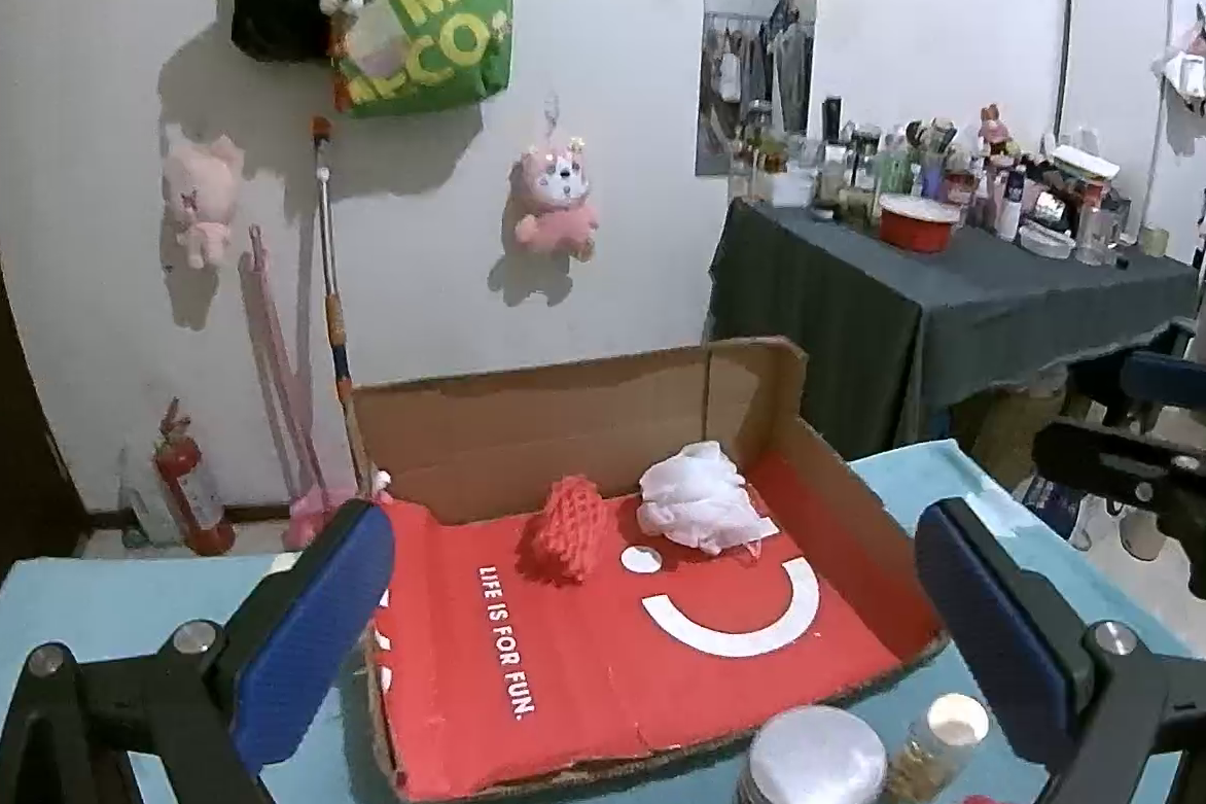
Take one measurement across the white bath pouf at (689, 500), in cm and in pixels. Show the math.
Actual span ≈ 8.4 cm
Edges: (663, 460), (723, 550)
Apparent span = √((723 − 663)² + (550 − 460)²) = 108 px
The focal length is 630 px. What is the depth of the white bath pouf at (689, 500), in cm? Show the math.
Depth = focal length × actual span / apparent span = 630 × 8.4 / 108 = 49.0 cm
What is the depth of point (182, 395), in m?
1.177
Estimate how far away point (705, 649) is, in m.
0.382
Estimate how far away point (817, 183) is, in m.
1.392
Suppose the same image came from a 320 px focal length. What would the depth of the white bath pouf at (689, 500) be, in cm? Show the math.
Depth = focal length × actual span / apparent span = 320 × 8.4 / 108 = 24.9 cm
